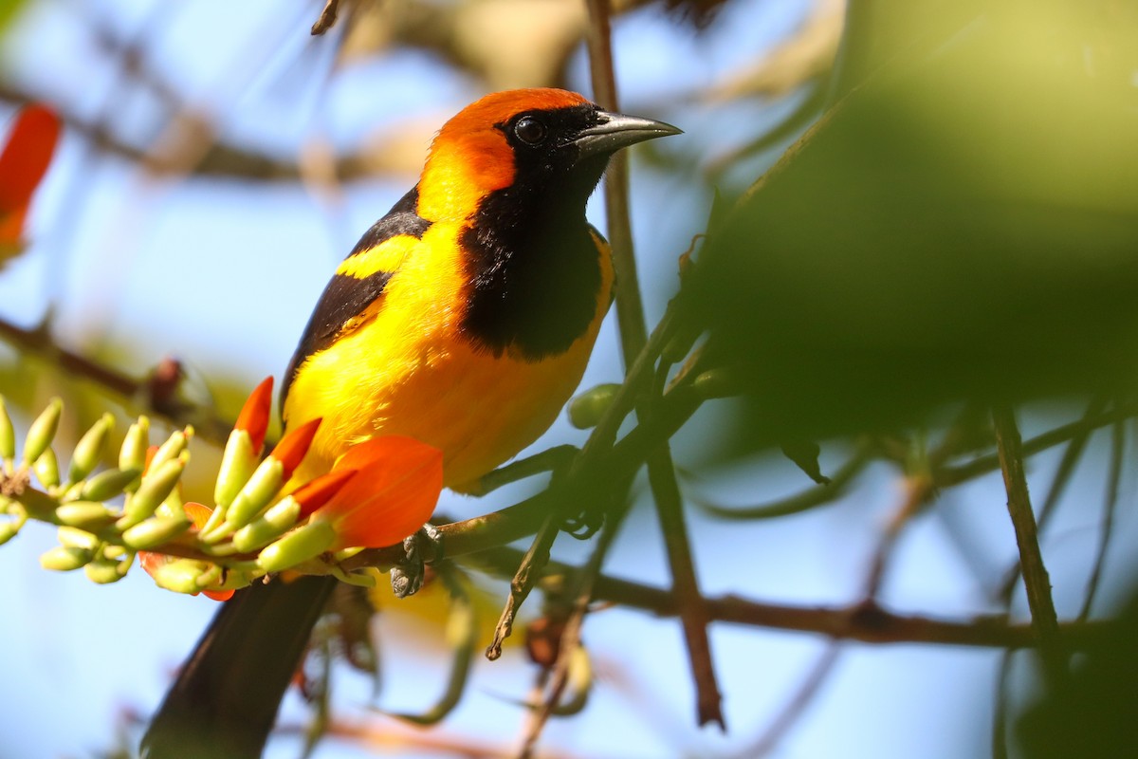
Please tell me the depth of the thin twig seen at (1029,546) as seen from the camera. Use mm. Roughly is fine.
377

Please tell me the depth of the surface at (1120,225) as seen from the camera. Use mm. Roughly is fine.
282

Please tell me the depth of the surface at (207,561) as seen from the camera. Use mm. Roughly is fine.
401

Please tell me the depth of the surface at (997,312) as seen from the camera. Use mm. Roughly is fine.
281

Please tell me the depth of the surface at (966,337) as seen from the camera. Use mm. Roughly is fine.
281

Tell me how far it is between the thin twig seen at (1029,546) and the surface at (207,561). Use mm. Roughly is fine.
189

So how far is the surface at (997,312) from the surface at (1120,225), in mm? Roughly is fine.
25

